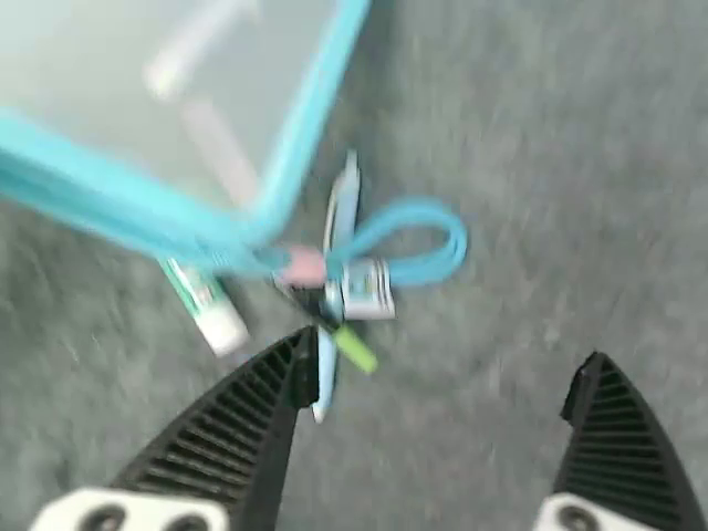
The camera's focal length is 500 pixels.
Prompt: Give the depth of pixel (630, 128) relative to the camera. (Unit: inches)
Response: 11.5 inches

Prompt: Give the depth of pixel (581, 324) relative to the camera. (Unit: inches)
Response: 11.4 inches

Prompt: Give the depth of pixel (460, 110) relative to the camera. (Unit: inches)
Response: 11.0 inches

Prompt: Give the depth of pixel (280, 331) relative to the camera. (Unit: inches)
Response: 10.6 inches

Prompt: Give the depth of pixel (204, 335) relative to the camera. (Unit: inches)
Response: 10.4 inches

